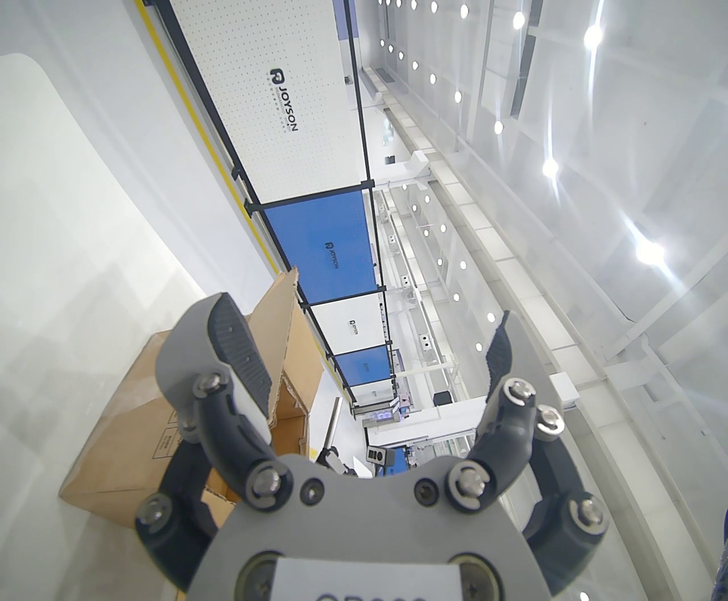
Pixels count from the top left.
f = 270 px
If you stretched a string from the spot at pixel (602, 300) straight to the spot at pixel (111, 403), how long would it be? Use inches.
Around 352.0in.
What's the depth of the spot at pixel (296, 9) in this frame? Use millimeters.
Around 1520mm.
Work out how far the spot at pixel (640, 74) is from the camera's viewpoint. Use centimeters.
Around 461.2cm.
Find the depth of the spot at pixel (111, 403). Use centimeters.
Around 32.5cm.
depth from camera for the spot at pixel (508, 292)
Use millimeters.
Around 8668mm.
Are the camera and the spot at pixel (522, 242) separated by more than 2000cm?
No.
